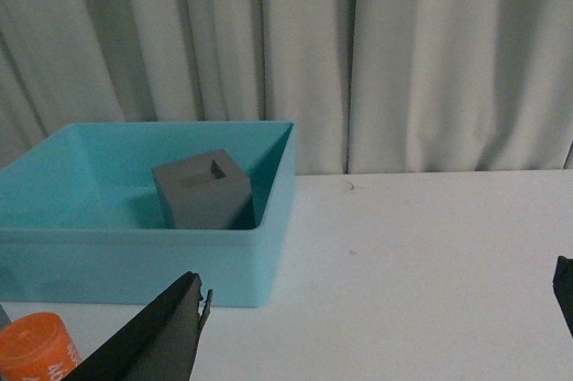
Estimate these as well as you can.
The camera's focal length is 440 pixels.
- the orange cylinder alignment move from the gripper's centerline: 212 mm left / 187 mm down.
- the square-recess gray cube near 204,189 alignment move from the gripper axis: 140 mm left / 179 mm down.
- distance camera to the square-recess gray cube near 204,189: 475 mm.
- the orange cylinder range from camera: 302 mm.
